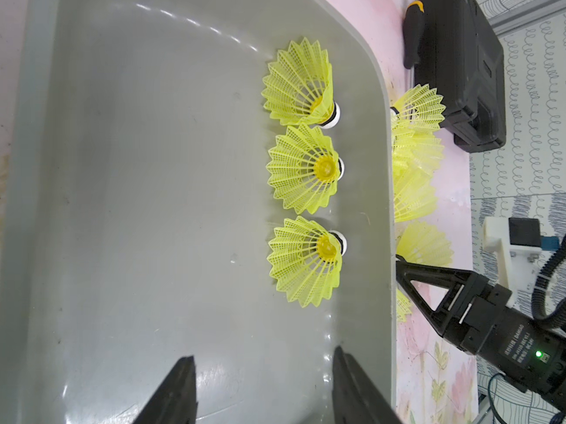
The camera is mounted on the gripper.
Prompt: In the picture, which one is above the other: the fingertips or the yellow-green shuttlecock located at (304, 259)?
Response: the yellow-green shuttlecock located at (304, 259)

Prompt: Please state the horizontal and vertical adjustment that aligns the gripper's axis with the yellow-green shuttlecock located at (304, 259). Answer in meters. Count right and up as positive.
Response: [0.034, -0.065]

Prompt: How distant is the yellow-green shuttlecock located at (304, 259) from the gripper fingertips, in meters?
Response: 0.165

